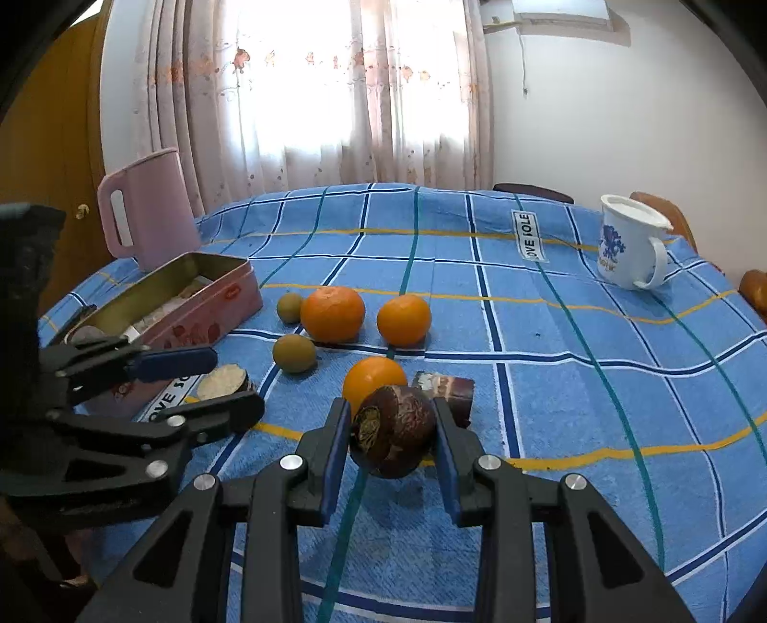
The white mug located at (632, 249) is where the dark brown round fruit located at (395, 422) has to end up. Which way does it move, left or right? right
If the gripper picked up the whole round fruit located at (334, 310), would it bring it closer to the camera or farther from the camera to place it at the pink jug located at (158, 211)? farther
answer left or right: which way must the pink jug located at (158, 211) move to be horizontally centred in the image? right
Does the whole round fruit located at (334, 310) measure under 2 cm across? no
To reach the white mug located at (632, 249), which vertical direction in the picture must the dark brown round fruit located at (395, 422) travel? up
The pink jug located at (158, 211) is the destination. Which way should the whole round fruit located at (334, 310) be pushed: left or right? left
